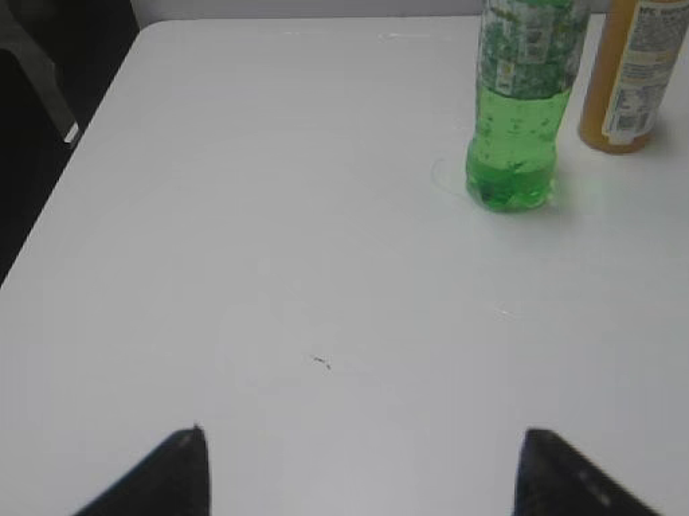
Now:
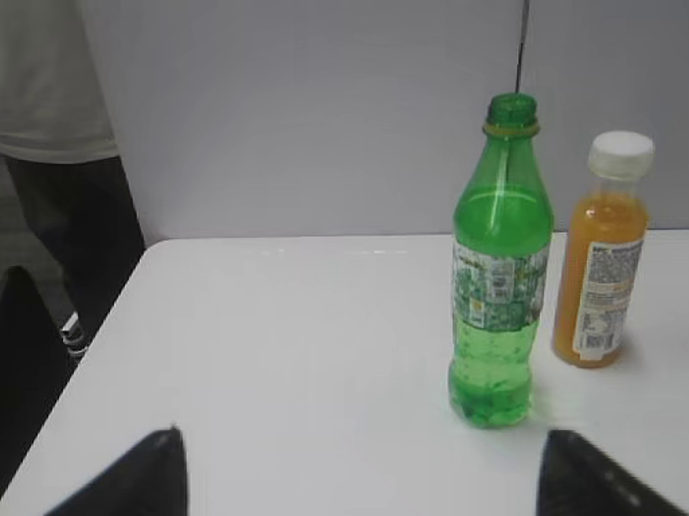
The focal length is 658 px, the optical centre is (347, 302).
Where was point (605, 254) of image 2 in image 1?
[652, 16]
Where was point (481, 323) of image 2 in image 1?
[509, 89]
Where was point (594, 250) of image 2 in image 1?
[640, 12]
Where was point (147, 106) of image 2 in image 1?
out of view
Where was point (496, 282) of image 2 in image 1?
[530, 38]
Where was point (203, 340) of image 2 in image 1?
[206, 127]
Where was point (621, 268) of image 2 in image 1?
[667, 33]
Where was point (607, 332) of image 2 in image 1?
[642, 111]
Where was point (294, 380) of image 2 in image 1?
[304, 168]
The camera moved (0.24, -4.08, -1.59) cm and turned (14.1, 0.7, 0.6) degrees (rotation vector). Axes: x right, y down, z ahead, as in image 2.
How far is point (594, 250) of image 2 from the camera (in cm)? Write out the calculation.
In image 1: (640, 12)
Lens distortion: small
With the camera's turn undone = (640, 12) rotated by (-14.1, -0.7, -0.6) degrees = (608, 188)
Shift in y = 188 - 250 = -62 px
Pixels from centre = 188 - 302 = -114 px
Depth = (focal length * move down - pixels from centre * move ahead) / shift = (658 * (-4.08) - (-114) * (-1.59)) / (-62) = (-2684.64 - 181.26) / (-62) = -2865.9 / (-62) = 46.2 cm
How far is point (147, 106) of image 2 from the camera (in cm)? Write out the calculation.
In image 1: out of view, so can't triangulate
Depth: about 64.5 cm
